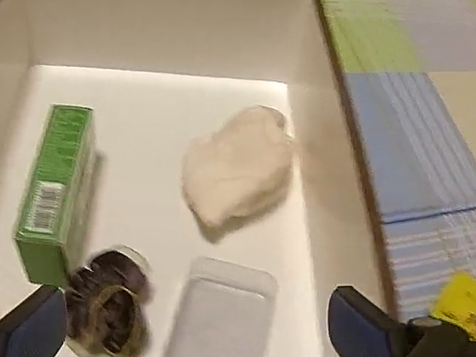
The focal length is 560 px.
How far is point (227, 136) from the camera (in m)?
0.38
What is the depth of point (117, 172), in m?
0.41
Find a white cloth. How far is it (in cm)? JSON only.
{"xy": [239, 172], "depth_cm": 36.5}
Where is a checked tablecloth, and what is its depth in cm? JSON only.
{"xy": [474, 76], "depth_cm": 53.2}
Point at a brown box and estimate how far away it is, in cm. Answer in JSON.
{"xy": [351, 135], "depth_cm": 30.0}
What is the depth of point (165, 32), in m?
0.45
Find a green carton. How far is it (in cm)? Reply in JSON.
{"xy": [57, 191], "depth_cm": 32.1}
